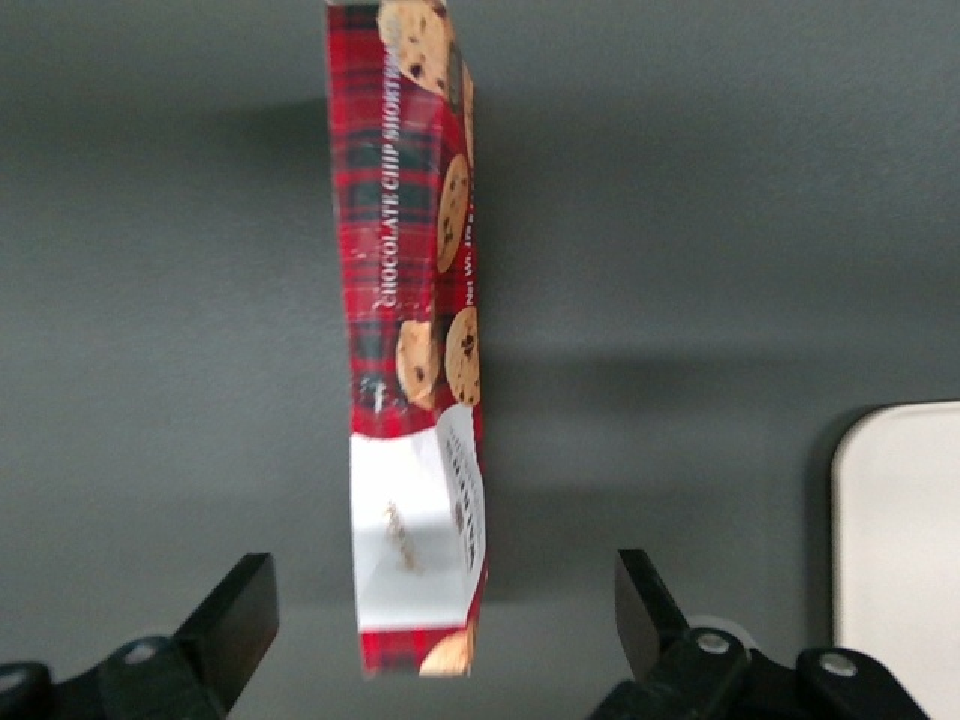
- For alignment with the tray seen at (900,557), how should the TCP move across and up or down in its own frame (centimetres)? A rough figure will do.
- 22cm to the right / 6cm down
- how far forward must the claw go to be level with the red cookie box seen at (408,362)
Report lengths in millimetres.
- 39mm
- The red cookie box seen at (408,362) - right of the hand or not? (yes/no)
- no
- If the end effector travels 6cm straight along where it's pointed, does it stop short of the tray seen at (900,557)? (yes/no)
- yes
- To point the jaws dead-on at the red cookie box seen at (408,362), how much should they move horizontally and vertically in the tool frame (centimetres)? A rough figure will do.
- 1cm to the left / 5cm up
